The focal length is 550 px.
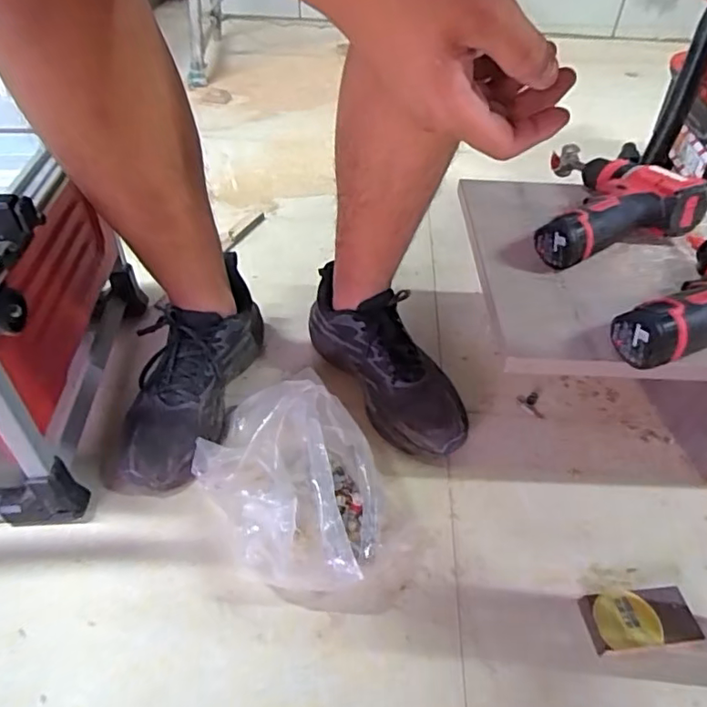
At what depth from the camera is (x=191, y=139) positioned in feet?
1.56

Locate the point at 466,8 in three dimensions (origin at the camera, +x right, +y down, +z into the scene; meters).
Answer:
(0.052, -0.158, 0.251)

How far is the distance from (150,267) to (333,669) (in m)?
0.41

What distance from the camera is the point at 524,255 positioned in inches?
21.97

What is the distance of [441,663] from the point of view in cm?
47.8

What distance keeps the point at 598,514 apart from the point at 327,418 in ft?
1.03

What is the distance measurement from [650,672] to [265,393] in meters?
0.46

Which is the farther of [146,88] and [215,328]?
[215,328]

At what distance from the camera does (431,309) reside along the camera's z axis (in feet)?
2.75

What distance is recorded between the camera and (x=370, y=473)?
52.3 centimetres

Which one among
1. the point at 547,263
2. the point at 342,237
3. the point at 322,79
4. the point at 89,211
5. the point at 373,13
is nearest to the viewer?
the point at 373,13

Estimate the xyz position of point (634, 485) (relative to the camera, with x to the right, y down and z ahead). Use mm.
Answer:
(318, 149, 619)

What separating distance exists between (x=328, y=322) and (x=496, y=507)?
291 millimetres

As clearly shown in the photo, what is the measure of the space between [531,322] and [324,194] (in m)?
0.77

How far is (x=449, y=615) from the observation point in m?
0.51

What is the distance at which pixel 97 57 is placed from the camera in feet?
1.15

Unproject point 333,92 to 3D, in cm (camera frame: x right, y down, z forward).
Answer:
(-6.1, -77.1, 161.6)

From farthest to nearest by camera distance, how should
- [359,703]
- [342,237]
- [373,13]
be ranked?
[342,237]
[359,703]
[373,13]

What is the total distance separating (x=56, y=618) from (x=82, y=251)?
379mm

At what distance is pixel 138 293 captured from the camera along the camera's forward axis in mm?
791

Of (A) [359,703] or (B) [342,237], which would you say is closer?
(A) [359,703]

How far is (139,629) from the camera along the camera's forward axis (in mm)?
490

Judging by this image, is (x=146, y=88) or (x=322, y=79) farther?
(x=322, y=79)
